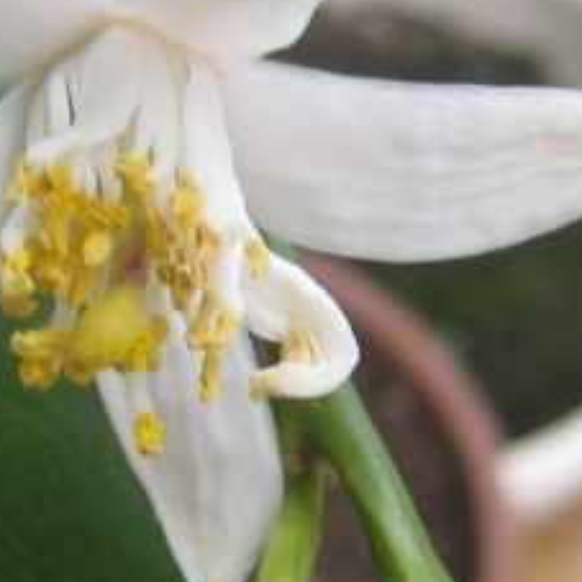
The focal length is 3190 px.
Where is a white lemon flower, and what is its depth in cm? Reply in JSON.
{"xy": [142, 149], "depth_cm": 14.8}
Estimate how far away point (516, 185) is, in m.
0.146
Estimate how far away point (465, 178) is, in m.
0.147
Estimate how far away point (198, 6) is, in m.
0.146
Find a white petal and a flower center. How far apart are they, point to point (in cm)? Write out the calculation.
White petal: pixel (432, 160), depth ≈ 14.7 cm
Flower center: pixel (126, 226), depth ≈ 14.9 cm
Difference across the image ≈ 1.4 cm
Depth difference = 14.9 - 14.7 = 0.2 cm
Distance = √(difference across the image² + depth difference²) = √(1.4² + 0.2²) = 1.4 cm
